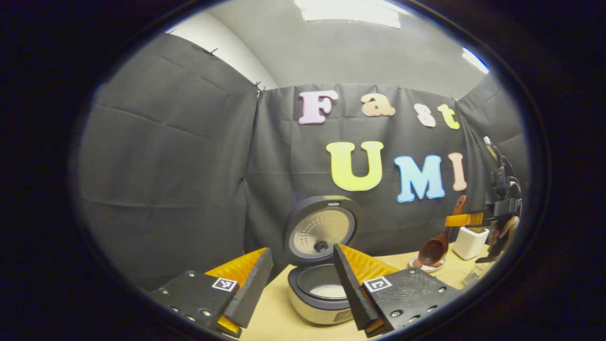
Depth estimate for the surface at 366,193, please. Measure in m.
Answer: 0.834 meters
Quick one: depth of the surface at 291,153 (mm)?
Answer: 975 millimeters
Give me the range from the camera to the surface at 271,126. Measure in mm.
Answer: 1054 millimeters
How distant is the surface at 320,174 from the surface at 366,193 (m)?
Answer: 0.307 meters
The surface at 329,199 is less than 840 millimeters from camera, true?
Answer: yep
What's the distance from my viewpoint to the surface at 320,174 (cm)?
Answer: 90.7 centimeters
